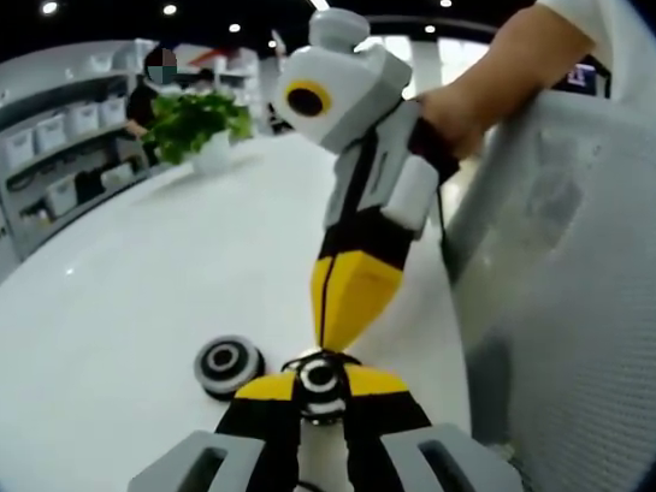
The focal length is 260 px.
camera depth of the point at (226,391): 11.5 cm
the held wheel at pixel (320,392) z distance from camera: 11.0 cm
the point at (359,280) z-depth: 12.5 cm
depth reading for the point at (218,100): 63.2 cm
the point at (98,195) compared to the point at (482,283), nearer: the point at (482,283)
camera depth of the point at (384,155): 13.3 cm
